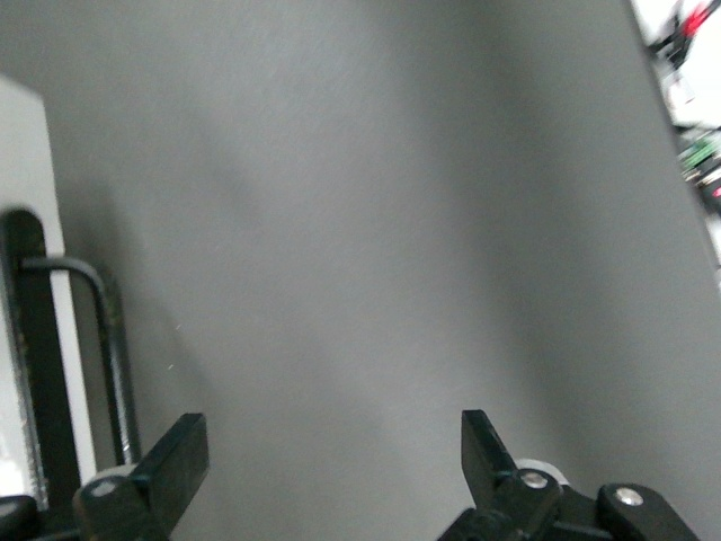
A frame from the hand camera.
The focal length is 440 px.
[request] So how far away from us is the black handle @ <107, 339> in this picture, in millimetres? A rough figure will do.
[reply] 186
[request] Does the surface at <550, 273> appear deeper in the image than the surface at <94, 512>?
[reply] yes
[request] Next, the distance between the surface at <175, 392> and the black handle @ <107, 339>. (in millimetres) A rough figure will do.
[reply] 169
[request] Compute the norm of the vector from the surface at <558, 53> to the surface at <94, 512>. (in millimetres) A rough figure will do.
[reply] 408
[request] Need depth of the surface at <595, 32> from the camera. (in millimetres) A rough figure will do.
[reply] 354
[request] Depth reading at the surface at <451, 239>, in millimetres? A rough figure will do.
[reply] 356
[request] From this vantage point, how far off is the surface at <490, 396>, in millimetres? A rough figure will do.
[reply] 378
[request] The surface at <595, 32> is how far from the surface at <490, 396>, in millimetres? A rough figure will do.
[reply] 315
